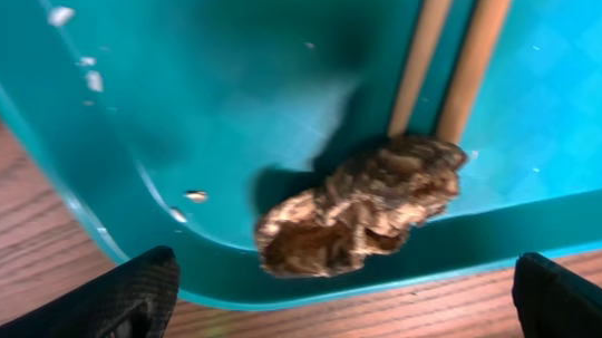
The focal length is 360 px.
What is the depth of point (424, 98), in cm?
10.9
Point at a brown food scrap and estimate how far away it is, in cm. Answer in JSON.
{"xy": [345, 221], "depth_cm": 10.7}
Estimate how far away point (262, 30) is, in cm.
9.7
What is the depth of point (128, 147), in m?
0.11
